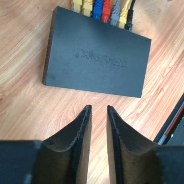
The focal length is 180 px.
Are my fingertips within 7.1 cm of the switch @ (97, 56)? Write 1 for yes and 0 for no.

0

